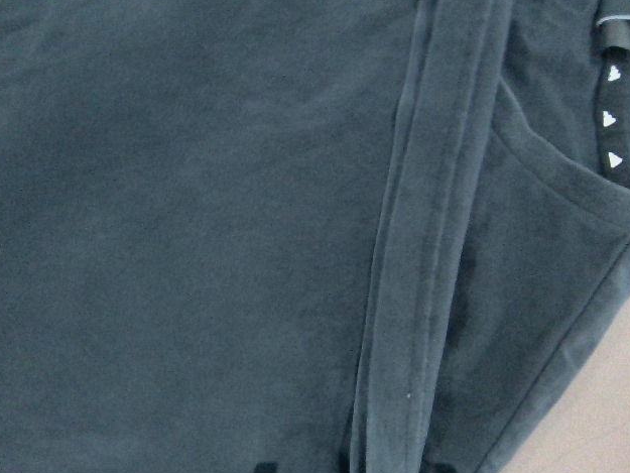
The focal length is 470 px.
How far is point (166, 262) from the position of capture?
0.660ft

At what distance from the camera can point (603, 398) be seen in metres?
0.196

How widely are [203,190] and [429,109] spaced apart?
10.6 cm

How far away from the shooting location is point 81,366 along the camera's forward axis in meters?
0.196

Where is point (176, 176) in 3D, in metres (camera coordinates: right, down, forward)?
(-0.061, -0.026, 0.205)

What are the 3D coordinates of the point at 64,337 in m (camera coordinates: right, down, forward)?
(-0.106, 0.043, 0.197)

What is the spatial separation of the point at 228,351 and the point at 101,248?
71mm

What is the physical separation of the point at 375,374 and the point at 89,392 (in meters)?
0.119

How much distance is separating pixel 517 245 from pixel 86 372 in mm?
191

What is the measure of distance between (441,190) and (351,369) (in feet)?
0.282

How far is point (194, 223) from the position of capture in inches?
7.99

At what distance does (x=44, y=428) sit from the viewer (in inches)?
7.58

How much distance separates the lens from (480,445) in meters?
0.192

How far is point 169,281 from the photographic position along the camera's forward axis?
20.0 centimetres

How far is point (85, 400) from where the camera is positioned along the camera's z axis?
0.635 feet

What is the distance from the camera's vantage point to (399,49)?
21.0 centimetres

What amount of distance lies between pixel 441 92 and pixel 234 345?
0.143 meters

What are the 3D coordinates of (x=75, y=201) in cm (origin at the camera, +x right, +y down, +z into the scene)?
(-10.5, -1.5, 20.4)
